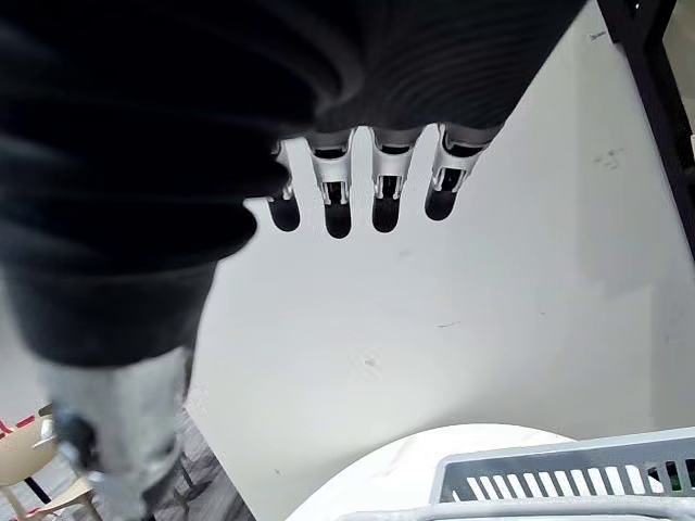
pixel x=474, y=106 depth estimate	0.077 m
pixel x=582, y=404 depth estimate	0.611 m
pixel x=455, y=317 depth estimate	0.594 m
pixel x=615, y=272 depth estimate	0.554 m
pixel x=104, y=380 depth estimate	0.063 m
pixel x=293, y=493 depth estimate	0.711 m
